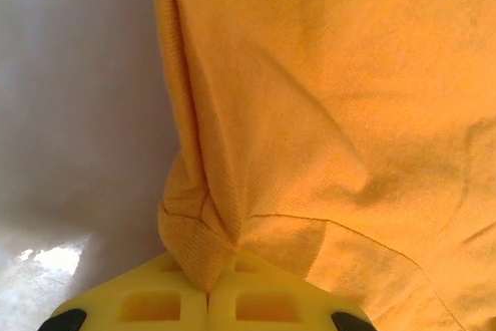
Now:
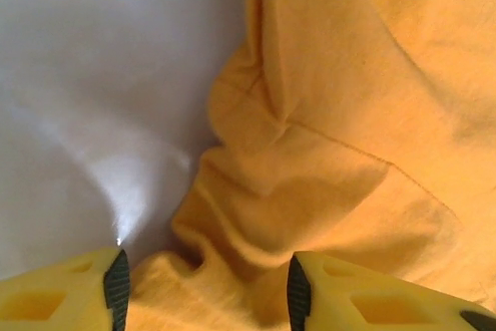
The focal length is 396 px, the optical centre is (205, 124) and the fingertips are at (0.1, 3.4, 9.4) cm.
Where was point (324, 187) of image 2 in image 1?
[273, 262]
